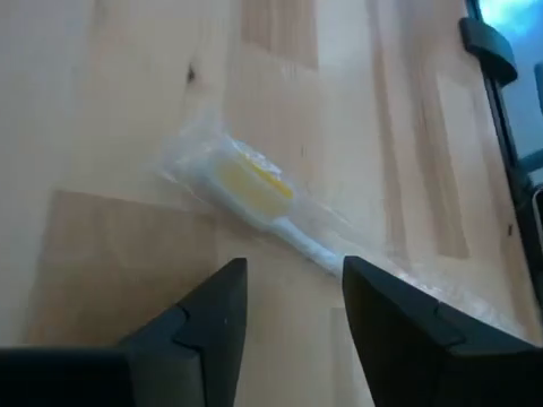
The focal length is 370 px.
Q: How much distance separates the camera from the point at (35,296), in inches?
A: 3.3 in
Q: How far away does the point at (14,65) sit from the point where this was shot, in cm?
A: 9.7 cm
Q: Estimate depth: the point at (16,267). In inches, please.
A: 3.3 in
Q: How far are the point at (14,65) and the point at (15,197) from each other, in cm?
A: 3.8 cm
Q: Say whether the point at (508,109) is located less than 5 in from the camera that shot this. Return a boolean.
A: false
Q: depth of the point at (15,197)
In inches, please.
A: 3.5 in
